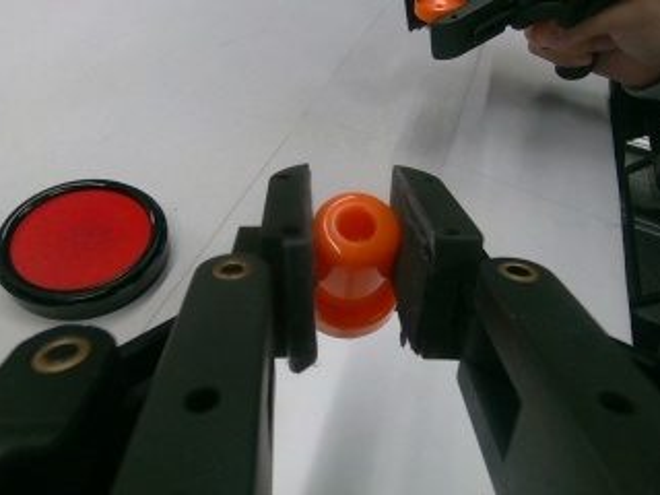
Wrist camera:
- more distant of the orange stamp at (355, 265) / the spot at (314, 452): the spot at (314, 452)
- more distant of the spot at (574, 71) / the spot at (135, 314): the spot at (574, 71)
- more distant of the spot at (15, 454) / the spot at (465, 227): the spot at (465, 227)
